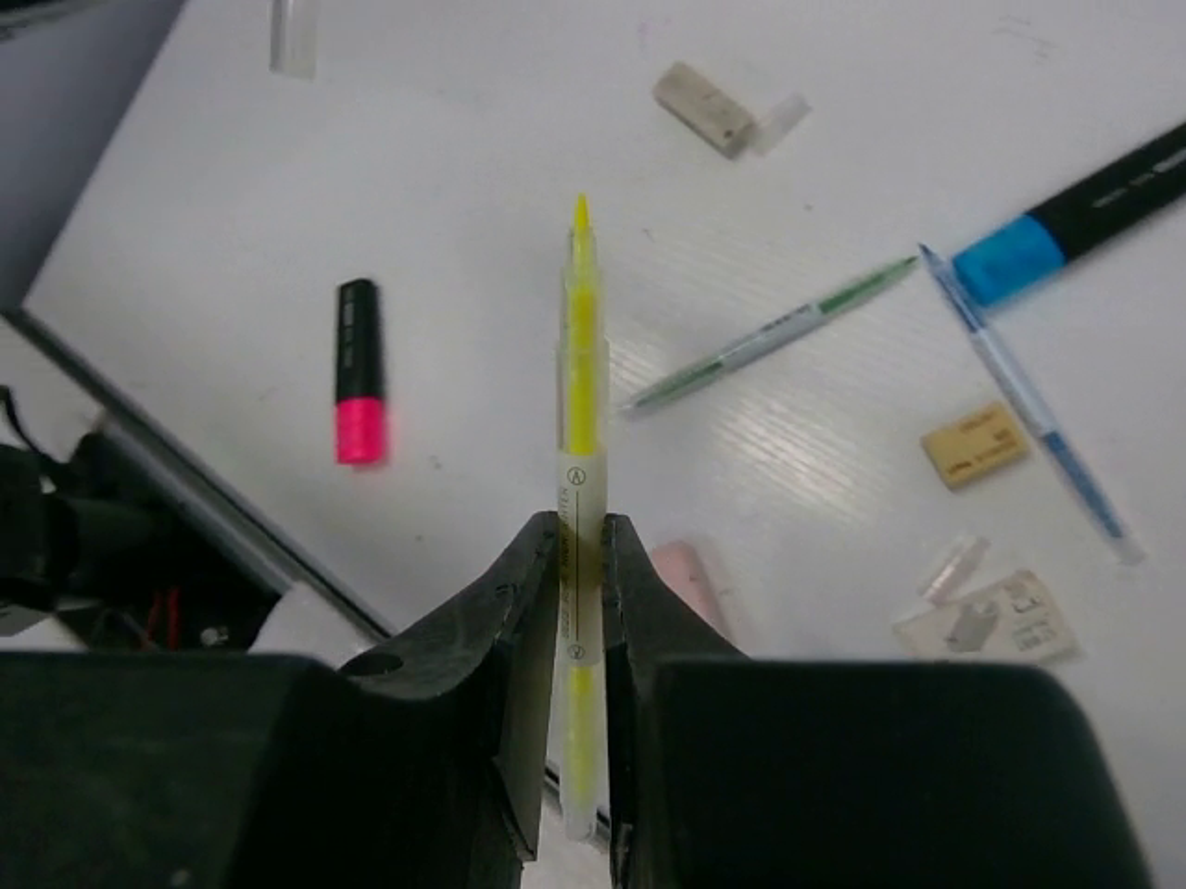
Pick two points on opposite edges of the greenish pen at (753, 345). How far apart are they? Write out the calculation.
Actual size ≈ 14.4 cm
Opposite edges: (626, 412), (916, 260)
Apparent size = √((916 − 626)² + (412 − 260)²) = 327 px
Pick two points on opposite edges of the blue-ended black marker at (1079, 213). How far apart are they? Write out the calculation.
Actual size ≈ 2.5 cm
Opposite edges: (1065, 190), (1098, 244)
Apparent size = √((1098 − 1065)² + (244 − 190)²) = 63 px
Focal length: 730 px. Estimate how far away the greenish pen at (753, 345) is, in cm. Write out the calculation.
Depth = focal length × actual size / apparent size = 730 × 14.4 / 327 = 32.1 cm
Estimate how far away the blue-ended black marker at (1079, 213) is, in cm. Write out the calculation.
Depth = focal length × actual size / apparent size = 730 × 2.5 / 63 = 29.0 cm
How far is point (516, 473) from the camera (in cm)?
36.3
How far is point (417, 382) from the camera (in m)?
0.394
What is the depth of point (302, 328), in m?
0.431
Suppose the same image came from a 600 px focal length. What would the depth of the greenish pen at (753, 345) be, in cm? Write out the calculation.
Depth = focal length × actual size / apparent size = 600 × 14.4 / 327 = 26.4 cm
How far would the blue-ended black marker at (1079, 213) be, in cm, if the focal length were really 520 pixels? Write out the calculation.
Depth = focal length × actual size / apparent size = 520 × 2.5 / 63 = 20.6 cm
